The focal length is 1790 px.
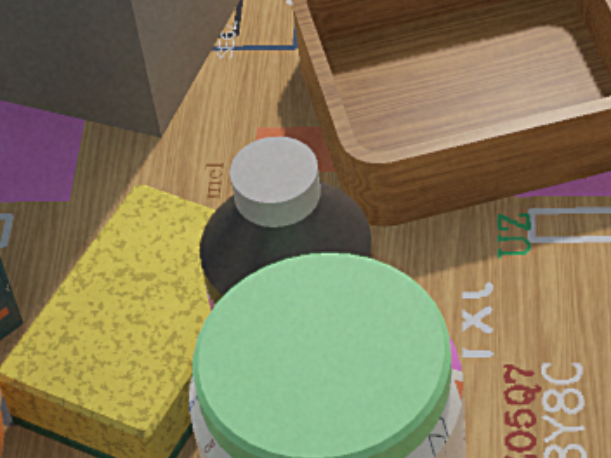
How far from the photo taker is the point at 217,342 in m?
0.571

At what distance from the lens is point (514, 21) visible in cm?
83.4

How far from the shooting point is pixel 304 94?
821 millimetres

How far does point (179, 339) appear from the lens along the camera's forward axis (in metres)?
0.698

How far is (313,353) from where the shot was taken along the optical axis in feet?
1.855

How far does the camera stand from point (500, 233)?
760 millimetres
